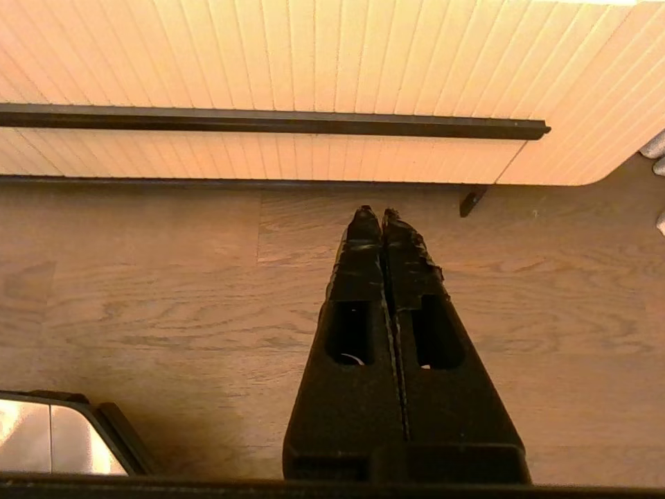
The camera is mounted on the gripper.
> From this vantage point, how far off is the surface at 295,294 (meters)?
0.690 meters
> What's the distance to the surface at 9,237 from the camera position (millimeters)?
746 millimeters
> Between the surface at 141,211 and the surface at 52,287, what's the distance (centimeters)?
18.4 centimeters
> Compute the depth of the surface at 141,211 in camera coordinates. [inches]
29.7 inches
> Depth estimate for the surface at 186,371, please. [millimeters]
654 millimeters
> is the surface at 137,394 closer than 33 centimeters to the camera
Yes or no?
no
